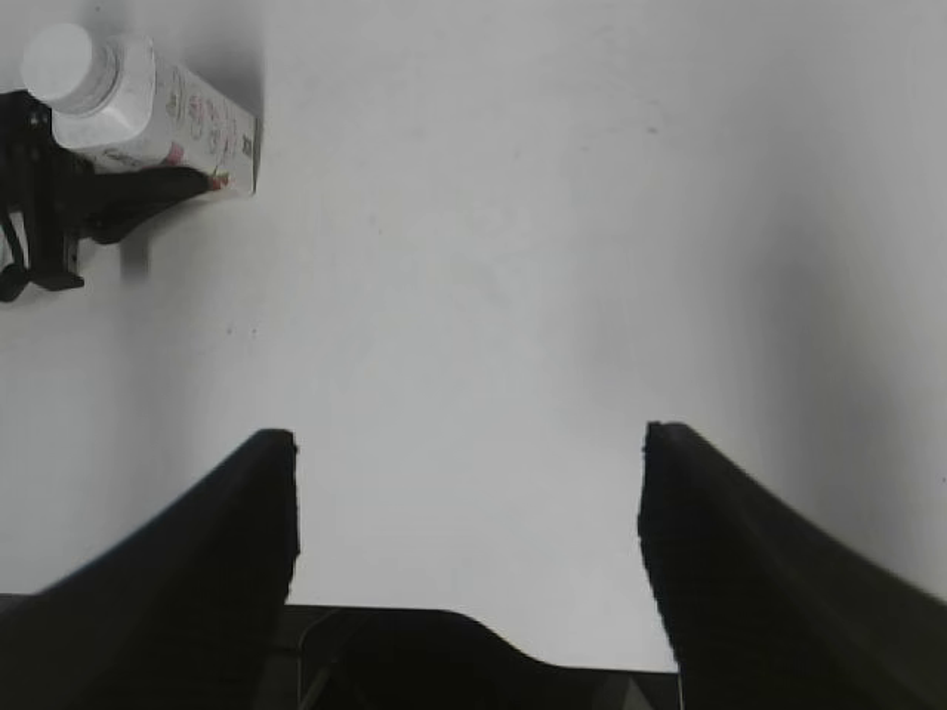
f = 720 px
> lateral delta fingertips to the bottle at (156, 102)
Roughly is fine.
142 mm to the left
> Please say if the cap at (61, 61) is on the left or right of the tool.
Left
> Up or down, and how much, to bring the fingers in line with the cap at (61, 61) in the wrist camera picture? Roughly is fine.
46 mm up
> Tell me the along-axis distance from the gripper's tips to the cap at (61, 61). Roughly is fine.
~254 mm
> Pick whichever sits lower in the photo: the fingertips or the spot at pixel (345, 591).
The spot at pixel (345, 591)
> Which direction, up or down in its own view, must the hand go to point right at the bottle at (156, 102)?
Up
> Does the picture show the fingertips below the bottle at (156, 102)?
Yep
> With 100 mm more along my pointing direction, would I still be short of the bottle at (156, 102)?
Yep
